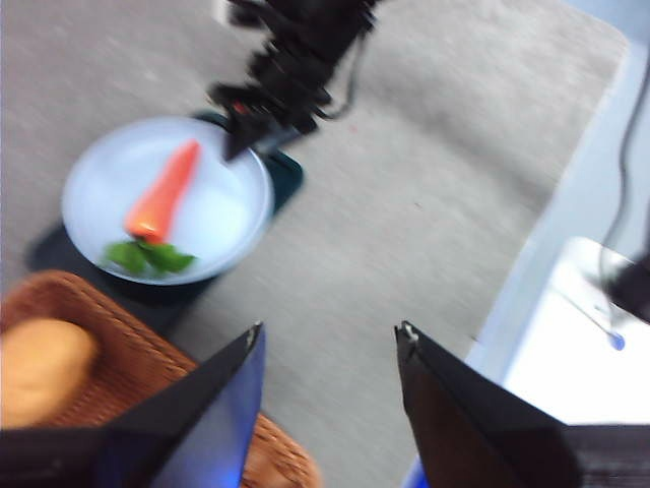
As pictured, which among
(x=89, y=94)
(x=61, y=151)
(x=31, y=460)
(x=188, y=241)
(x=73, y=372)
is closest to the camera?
(x=31, y=460)

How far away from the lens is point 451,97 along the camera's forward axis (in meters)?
0.631

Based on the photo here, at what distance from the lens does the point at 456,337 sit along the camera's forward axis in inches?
18.16

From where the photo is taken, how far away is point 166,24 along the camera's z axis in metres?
0.638

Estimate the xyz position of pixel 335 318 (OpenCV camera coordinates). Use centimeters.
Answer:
(0.3, 7.4, 45.7)

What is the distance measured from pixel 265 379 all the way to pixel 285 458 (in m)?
0.281

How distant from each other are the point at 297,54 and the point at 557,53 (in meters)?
0.505

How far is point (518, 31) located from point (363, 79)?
0.283 m

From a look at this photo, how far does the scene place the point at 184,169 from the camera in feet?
1.689

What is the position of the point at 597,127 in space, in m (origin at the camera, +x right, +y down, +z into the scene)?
(0.360, -0.159, 0.630)

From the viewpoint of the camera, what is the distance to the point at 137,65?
0.596 metres

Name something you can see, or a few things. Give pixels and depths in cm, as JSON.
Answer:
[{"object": "carrot", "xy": [164, 192], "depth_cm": 48.5}, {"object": "plate", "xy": [218, 218], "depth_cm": 49.8}]

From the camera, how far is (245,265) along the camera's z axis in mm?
475

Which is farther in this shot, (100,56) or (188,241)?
(100,56)

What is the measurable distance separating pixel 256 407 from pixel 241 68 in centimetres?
60.1

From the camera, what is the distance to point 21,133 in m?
0.526

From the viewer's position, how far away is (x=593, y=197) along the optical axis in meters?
0.569

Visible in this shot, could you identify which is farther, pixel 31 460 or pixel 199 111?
pixel 199 111
